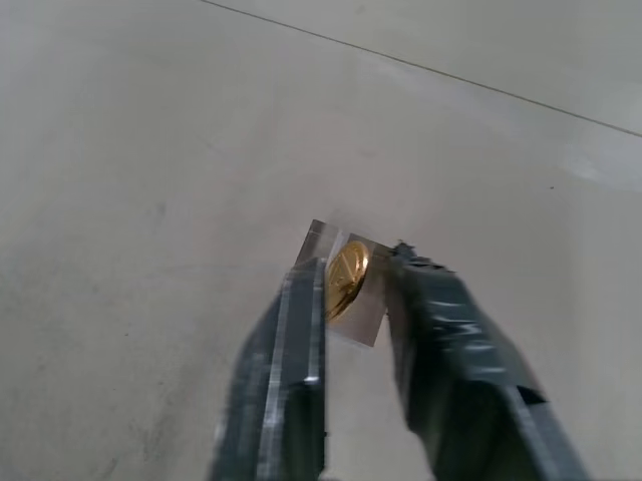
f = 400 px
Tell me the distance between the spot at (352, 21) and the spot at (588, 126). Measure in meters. 0.110 m
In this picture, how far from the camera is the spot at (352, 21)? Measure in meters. 0.173 m
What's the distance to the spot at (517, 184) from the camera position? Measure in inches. 5.8 in
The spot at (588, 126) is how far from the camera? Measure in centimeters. 16.2 cm
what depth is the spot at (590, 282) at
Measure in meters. 0.134 m
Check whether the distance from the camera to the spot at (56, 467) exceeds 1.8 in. yes
